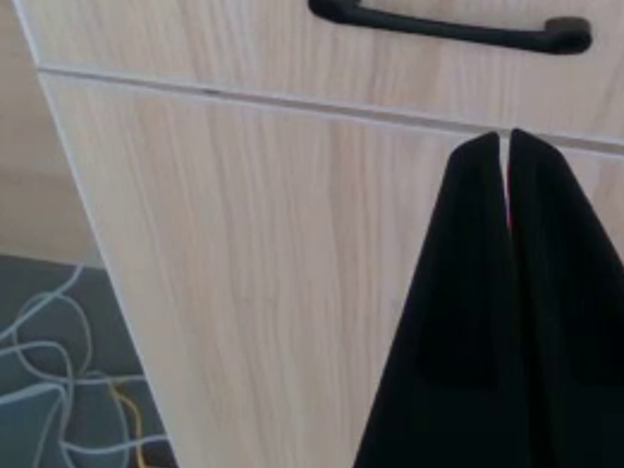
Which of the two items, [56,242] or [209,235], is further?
[56,242]

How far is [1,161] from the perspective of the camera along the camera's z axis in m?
1.273

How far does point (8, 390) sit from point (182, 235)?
886 millimetres

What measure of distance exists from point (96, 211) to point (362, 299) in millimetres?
165

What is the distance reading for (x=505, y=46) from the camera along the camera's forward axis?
314mm

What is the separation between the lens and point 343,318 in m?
0.508

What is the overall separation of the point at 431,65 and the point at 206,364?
0.320m

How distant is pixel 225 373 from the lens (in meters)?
0.596

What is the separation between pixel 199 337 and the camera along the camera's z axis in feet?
1.866

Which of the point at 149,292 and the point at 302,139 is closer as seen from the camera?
the point at 302,139

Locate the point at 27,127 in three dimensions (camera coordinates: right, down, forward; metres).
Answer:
(-0.394, -0.154, 1.204)

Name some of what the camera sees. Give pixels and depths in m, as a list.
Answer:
- drawer handle (450,22): 0.330 m

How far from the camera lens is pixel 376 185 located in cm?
41.4

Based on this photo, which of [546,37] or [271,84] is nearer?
[546,37]

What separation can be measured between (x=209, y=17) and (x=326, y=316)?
21.7 cm

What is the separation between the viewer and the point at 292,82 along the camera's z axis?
0.379m

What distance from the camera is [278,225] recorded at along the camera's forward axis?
458mm

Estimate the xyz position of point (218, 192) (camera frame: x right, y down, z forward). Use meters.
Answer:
(-0.049, -0.023, 0.451)
